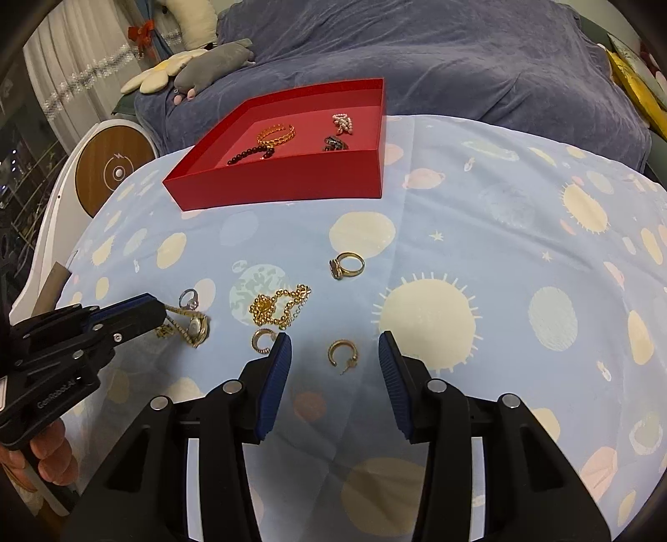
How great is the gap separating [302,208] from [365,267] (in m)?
0.09

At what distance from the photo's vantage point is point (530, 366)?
0.11 metres

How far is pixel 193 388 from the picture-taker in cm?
14.7

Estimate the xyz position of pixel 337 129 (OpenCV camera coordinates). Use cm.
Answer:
(0.5, -18.9, 30.8)

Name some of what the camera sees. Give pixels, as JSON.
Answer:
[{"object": "gold hoop earring", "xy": [343, 353]}, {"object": "bead chain", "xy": [281, 309]}]

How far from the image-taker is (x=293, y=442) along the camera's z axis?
0.393 ft

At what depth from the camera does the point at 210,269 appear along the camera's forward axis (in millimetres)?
207

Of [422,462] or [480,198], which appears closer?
[422,462]

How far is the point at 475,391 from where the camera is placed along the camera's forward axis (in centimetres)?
11.6

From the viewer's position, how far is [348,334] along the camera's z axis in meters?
0.15

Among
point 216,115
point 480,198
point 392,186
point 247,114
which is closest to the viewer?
point 480,198

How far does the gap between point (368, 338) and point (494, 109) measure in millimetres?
781

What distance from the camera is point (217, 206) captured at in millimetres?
257

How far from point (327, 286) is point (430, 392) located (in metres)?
0.11

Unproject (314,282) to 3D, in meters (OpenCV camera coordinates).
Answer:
(-0.013, 0.008, 0.180)

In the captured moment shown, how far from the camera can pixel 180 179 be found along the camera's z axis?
227mm

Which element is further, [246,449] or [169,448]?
[246,449]

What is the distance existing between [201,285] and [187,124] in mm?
1034
